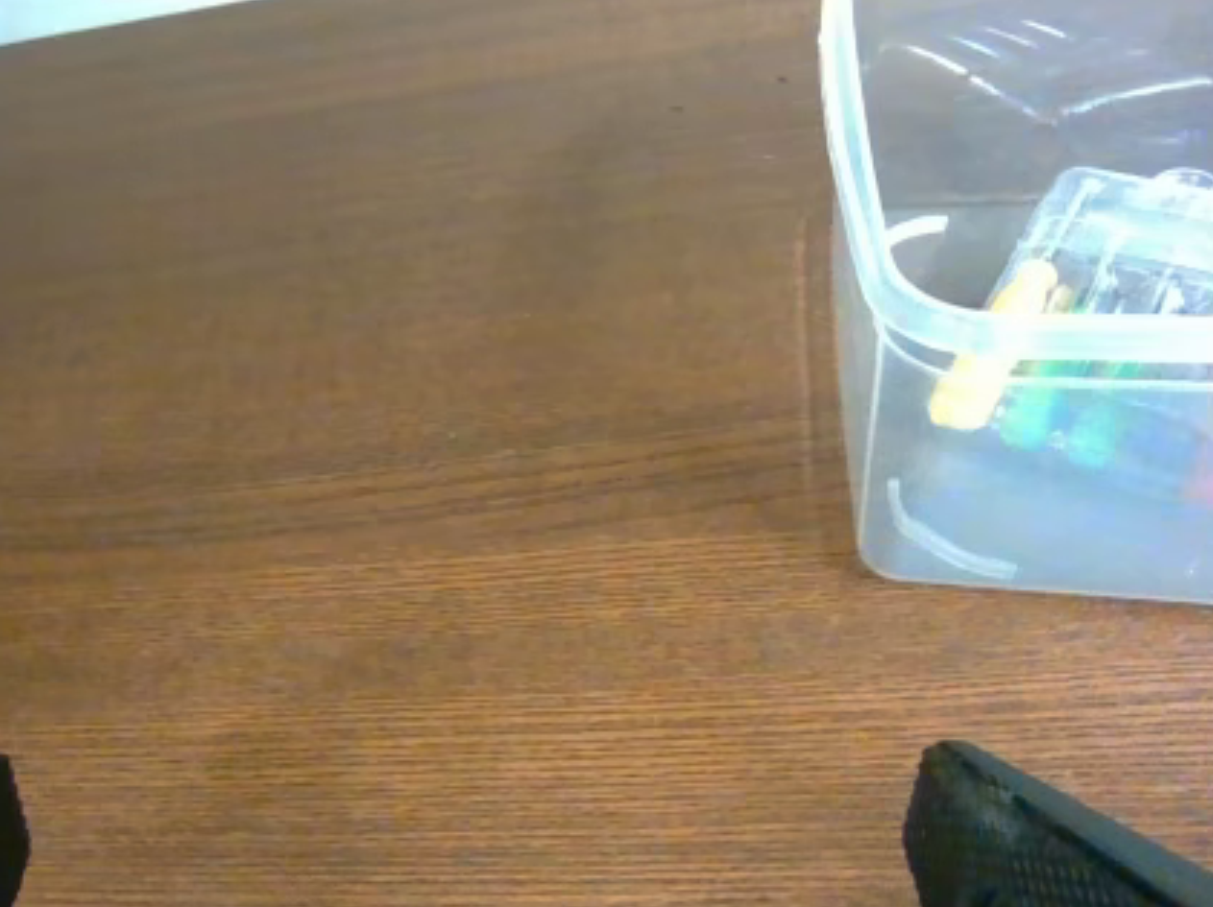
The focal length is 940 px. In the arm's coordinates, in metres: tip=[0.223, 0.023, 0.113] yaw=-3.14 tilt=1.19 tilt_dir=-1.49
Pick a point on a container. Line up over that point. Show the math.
Container: pixel (1107, 105)
Where the gripper would land: below the image
Error right in the image ≈ 0.208 m
Error up in the image ≈ 0.279 m
Image right, in the arm's axes = (cos(yaw), sin(yaw)) = (cos(-3.14), sin(-3.14)) = (-1.000, -0.002)
Image up, in the arm's axes = (-sin(yaw), cos(yaw)) = (0.002, -1.000)
Move = error right * image right + error up * image up = 0.208 * (-1.000, -0.002) + 0.279 * (0.002, -1.000) = (-0.207, -0.279) m
New position = tip + move = (0.223, 0.023) + (-0.207, -0.279) = (0.016, -0.256) m
Length of the move = sqrt((-0.207)^2 + (-0.279)^2) = 0.347 m
Lined up already (within 0.02 m)? 0.347 >= 0.02, so no
